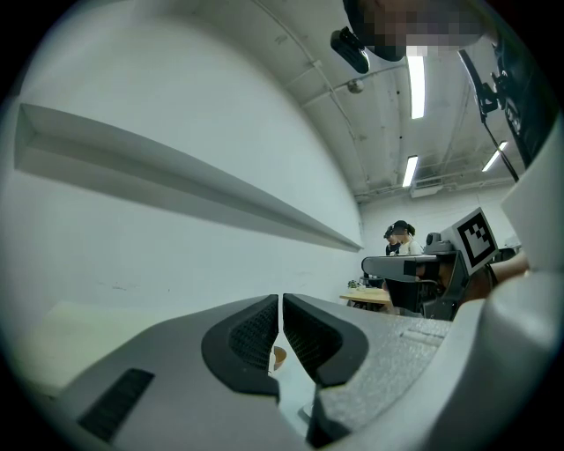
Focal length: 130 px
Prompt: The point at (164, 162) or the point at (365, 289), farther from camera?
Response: the point at (365, 289)

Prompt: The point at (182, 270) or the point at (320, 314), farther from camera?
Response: the point at (182, 270)

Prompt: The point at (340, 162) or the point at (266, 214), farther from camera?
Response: the point at (340, 162)

